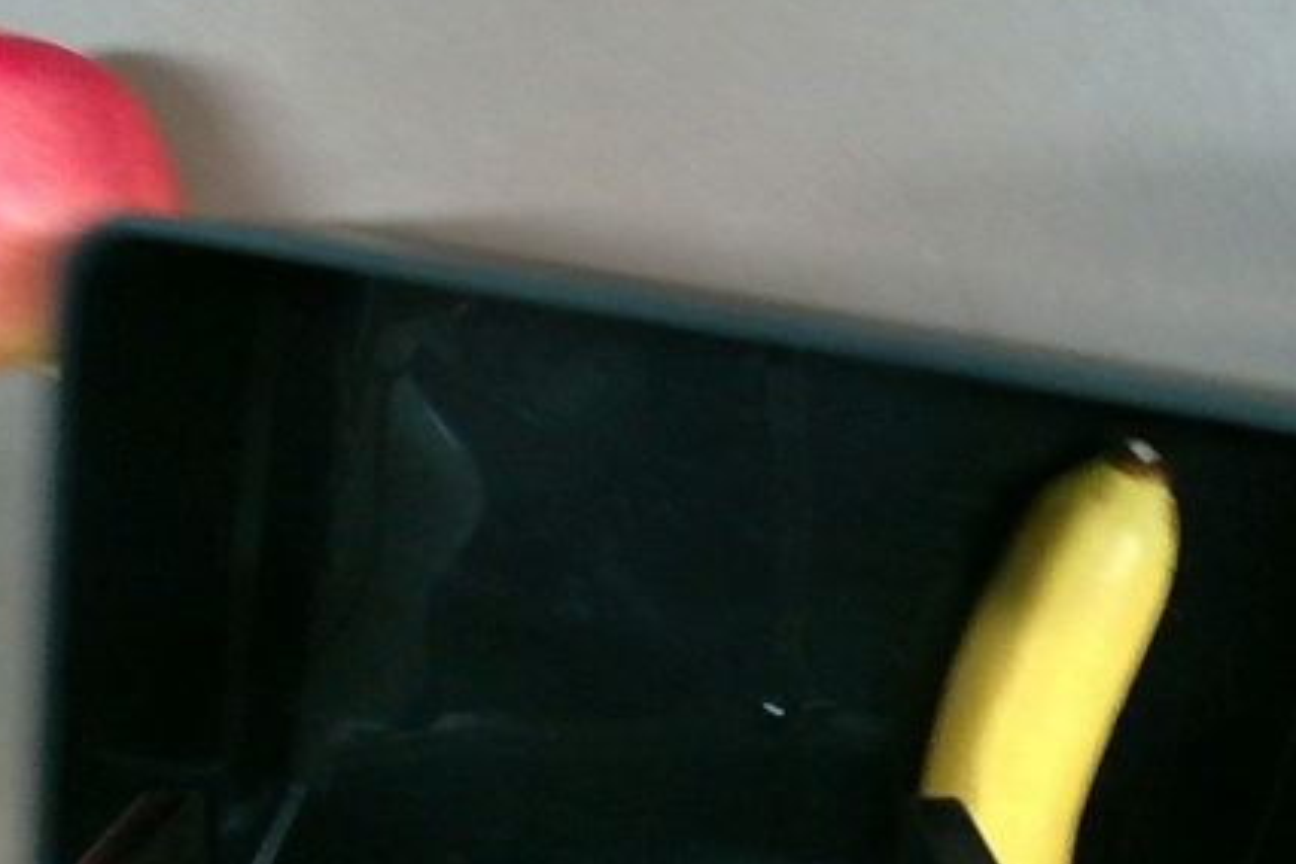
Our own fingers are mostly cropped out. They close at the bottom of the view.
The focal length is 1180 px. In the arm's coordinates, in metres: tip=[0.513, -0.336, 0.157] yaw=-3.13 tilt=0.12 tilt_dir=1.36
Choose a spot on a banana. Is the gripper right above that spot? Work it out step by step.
Banana: pixel (1075, 600)
Where the gripper would land: (604, 520)
Gap right in the picture ≈ 0.117 m
Gap up in the picture ≈ -0.011 m
Picture right, in the arm's axes = (cos(yaw), sin(yaw)) = (cos(-3.13), sin(-3.13)) = (-1.000, -0.012)
Picture up, in the arm's axes = (-sin(yaw), cos(yaw)) = (0.012, -1.000)
Move = gap right * picture right + gap up * picture up = 0.117 * (-1.000, -0.012) + (-0.011) * (0.012, -1.000) = (-0.117, 0.010) m
Target = tip + move = (0.513, -0.336) + (-0.117, 0.010) = (0.396, -0.326) m
Length of the move = sqrt((-0.117)^2 + 0.010^2) = 0.117 m
Lined up (within 0.02 m)? 0.117 >= 0.02, so no
